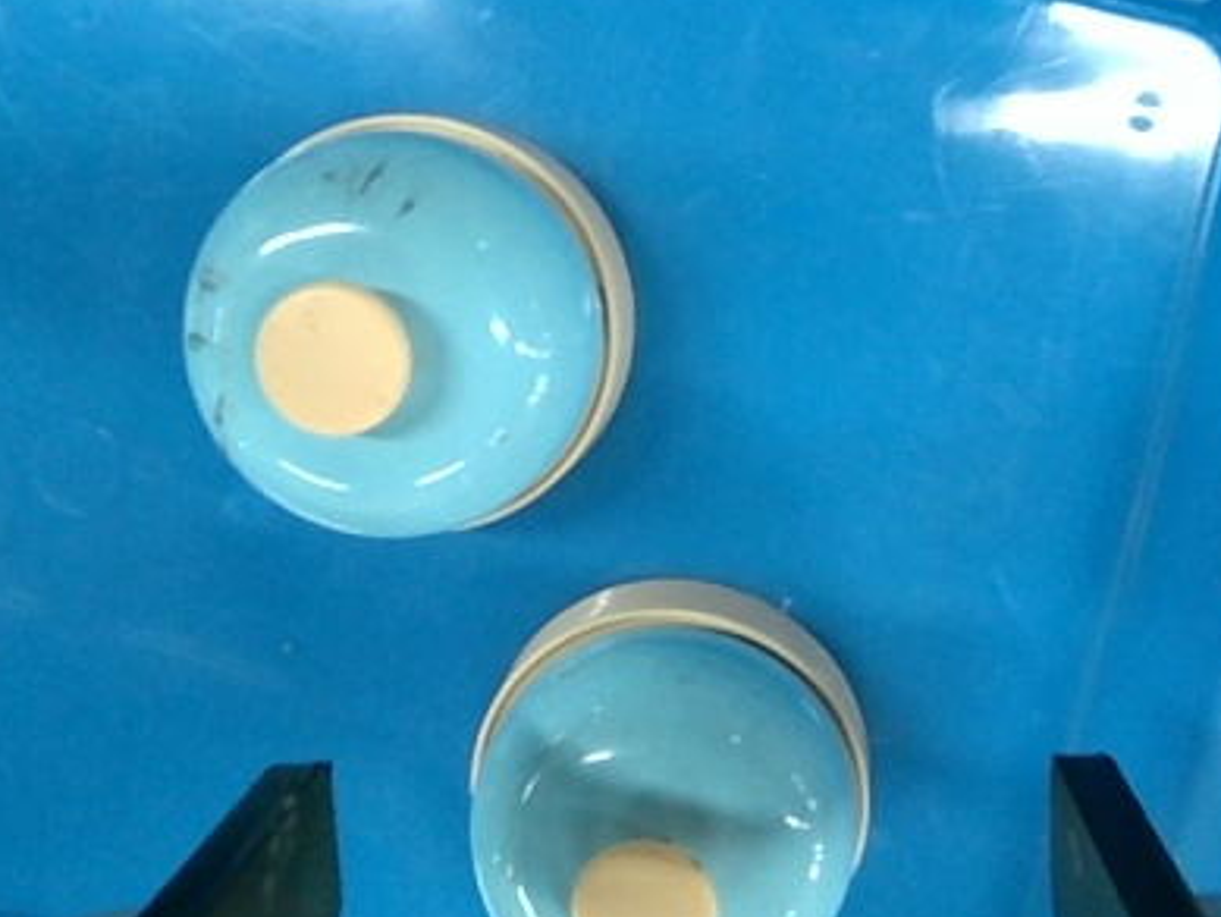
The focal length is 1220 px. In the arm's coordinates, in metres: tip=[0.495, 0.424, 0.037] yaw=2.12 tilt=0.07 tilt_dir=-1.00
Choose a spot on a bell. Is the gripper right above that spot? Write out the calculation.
Bell: pixel (666, 836)
Going straight down, the gripper lands at: (696, 769)
Offset right in the picture ≈ -0.004 m
Offset up in the picture ≈ -0.008 m
Picture right, in the arm's axes = (cos(yaw), sin(yaw)) = (cos(2.12), sin(2.12)) = (-0.522, 0.853)
Picture up, in the arm's axes = (-sin(yaw), cos(yaw)) = (-0.853, -0.522)
Move = offset right × picture right + offset up × picture up = -0.004 × (-0.522, 0.853) + (-0.008) × (-0.853, -0.522) = (0.009, 0.001) m
Goal = tip + move = (0.495, 0.424) + (0.009, 0.001) = (0.504, 0.425) m
Distance to move = √(0.009² + 0.001²) = 0.009 m
Lined up (within 0.02 m)? 0.009 < 0.02, so yes
